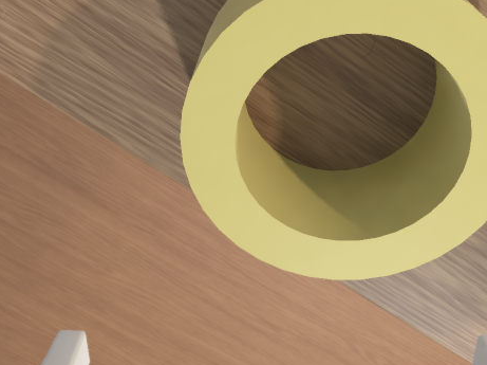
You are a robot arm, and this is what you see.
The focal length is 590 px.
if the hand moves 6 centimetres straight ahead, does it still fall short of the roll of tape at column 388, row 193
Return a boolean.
True

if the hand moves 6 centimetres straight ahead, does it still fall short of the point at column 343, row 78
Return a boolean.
True

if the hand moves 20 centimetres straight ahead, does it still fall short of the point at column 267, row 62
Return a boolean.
False

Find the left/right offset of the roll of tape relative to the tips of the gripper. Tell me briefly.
Best guess: 4.4 centimetres right.

